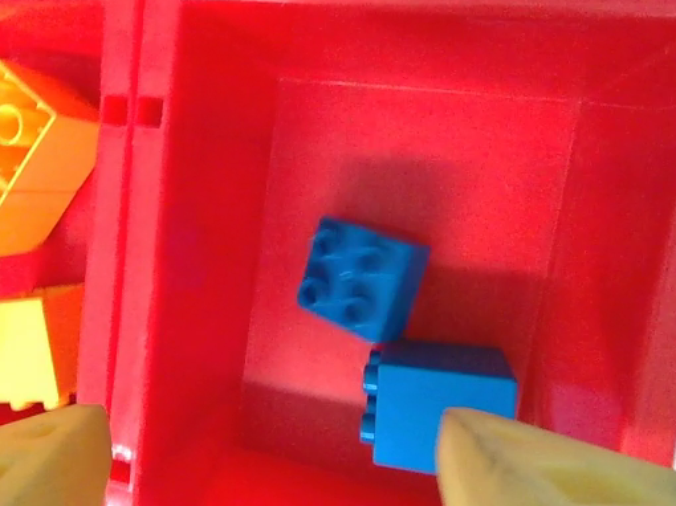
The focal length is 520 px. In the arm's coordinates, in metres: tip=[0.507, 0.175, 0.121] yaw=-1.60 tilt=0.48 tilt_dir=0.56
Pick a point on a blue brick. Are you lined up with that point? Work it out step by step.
Blue brick: at (363, 278)
Going straight down, the gripper lands at: (338, 335)
Error right in the picture: about 0.007 m
Error up in the picture: about 0.018 m
Picture right, in the arm's axes = (cos(yaw), sin(yaw)) = (cos(-1.60), sin(-1.60)) = (-0.029, -1.000)
Picture up, in the arm's axes = (-sin(yaw), cos(yaw)) = (1.000, -0.029)
Move = error right * picture right + error up * picture up = 0.007 * (-0.029, -1.000) + 0.018 * (1.000, -0.029) = (0.018, -0.008) m
Goal = tip + move = (0.507, 0.175) + (0.018, -0.008) = (0.525, 0.167) m
Distance to move = sqrt(0.018^2 + (-0.008)^2) = 0.01970 m
Lined up (within 0.02 m)? 0.01970 < 0.02, so yes
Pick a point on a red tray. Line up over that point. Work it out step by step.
Red tray: at (487, 113)
Going straight down, the gripper lands at: (338, 335)
Error right in the picture: about 0.043 m
Error up in the picture: about 0.070 m
Picture right, in the arm's axes = (cos(yaw), sin(yaw)) = (cos(-1.60), sin(-1.60)) = (-0.029, -1.000)
Picture up, in the arm's axes = (-sin(yaw), cos(yaw)) = (1.000, -0.029)
Move = error right * picture right + error up * picture up = 0.043 * (-0.029, -1.000) + 0.070 * (1.000, -0.029) = (0.069, -0.045) m
Goal = tip + move = (0.507, 0.175) + (0.069, -0.045) = (0.576, 0.130) m
Distance to move = sqrt(0.069^2 + (-0.045)^2) = 0.082 m
Lined up before the move (within 0.02 m)? 0.082 >= 0.02, so no
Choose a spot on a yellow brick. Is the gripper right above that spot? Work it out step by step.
Yellow brick: at (27, 331)
Going straight down, the gripper lands at: (338, 335)
Error right in the picture: about -0.115 m
Error up in the picture: about -0.006 m
Picture right, in the arm's axes = (cos(yaw), sin(yaw)) = (cos(-1.60), sin(-1.60)) = (-0.029, -1.000)
Picture up, in the arm's axes = (-sin(yaw), cos(yaw)) = (1.000, -0.029)
Move = error right * picture right + error up * picture up = -0.115 * (-0.029, -1.000) + (-0.006) * (1.000, -0.029) = (-0.003, 0.115) m
Goal = tip + move = (0.507, 0.175) + (-0.003, 0.115) = (0.504, 0.290) m
Distance to move = sqrt((-0.003)^2 + 0.115^2) = 0.115 m
Lined up (within 0.02 m)? 0.115 >= 0.02, so no
